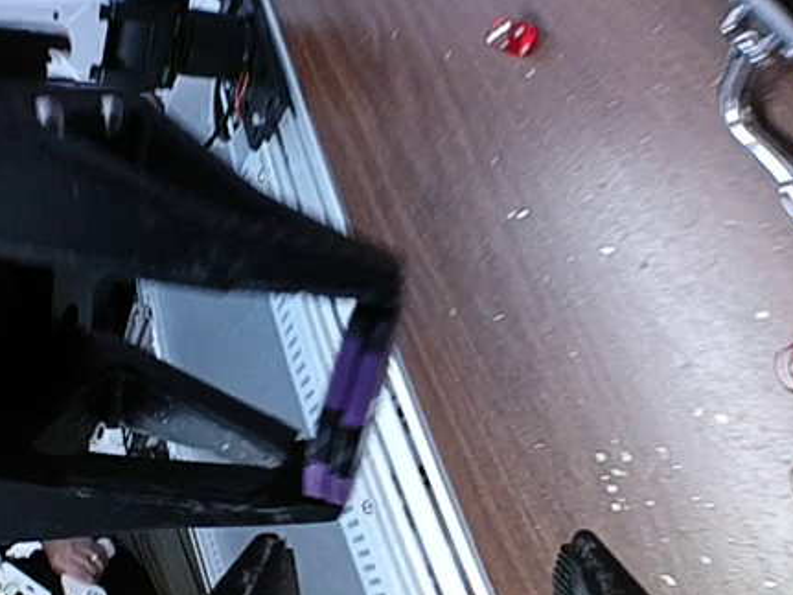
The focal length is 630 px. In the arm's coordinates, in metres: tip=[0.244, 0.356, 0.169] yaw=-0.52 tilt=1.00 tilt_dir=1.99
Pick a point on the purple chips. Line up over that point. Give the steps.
Purple chips: at (350, 400)
Going straight down, the gripper lands at: (776, 409)
Gap right in the image ≈ 0.001 m
Gap up in the image ≈ 0.029 m
Image right, in the arm's axes = (cos(yaw), sin(yaw)) = (cos(-0.52), sin(-0.52)) = (0.868, -0.497)
Image up, in the arm's axes = (-sin(yaw), cos(yaw)) = (0.497, 0.868)
Move = gap right · image right + gap up · image up = 0.001 · (0.868, -0.497) + 0.029 · (0.497, 0.868) = (0.015, 0.025) m
New position = tip + move = (0.244, 0.356) + (0.015, 0.025) = (0.259, 0.381) m
Distance to move = √(0.015² + 0.025²) = 0.029 m
Lined up to begin with (within 0.02 m)? 0.029 ≥ 0.02, so no
